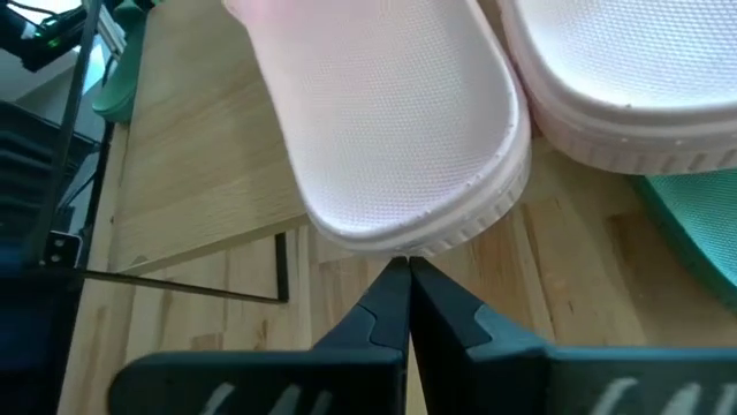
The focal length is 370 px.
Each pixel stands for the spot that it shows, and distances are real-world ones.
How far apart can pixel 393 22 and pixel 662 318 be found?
219mm

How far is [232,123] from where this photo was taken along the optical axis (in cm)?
17.8

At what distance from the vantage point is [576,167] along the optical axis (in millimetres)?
255

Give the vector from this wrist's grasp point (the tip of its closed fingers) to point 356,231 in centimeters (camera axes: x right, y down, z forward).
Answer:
(-1.6, -1.2, -0.6)

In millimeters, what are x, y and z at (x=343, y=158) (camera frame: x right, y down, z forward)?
(-10, -16, 114)

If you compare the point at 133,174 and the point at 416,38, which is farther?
the point at 133,174

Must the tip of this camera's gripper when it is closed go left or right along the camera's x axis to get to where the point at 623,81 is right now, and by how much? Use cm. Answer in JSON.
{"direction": "right", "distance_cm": 4.7}

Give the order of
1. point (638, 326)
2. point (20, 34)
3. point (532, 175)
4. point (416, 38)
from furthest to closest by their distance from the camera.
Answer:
point (20, 34) → point (532, 175) → point (638, 326) → point (416, 38)

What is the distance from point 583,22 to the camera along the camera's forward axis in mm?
97

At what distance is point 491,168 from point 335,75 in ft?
0.21

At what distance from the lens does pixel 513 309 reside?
24.4 cm

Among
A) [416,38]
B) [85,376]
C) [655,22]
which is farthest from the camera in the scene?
[85,376]

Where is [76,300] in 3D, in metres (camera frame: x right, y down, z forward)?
(-0.356, 0.108, 0.436)

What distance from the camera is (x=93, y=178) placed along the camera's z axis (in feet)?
1.62

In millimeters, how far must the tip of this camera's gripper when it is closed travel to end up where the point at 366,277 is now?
188

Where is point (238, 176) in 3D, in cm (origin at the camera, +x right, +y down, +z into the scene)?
(-6.1, -1.4, 16.6)

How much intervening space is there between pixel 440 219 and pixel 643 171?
5.2 cm

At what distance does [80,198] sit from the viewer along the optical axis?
0.47 metres

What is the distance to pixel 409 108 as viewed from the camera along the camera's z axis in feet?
0.36

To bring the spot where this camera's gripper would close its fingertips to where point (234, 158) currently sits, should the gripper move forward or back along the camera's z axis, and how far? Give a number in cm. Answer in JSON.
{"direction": "forward", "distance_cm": 6.1}

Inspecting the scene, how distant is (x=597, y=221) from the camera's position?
0.785ft

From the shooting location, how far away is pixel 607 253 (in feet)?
0.76

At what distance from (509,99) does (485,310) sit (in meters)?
0.06

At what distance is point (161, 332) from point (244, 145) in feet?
0.95

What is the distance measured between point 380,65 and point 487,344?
0.09 m

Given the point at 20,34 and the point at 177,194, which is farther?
the point at 20,34

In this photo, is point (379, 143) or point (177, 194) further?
point (177, 194)
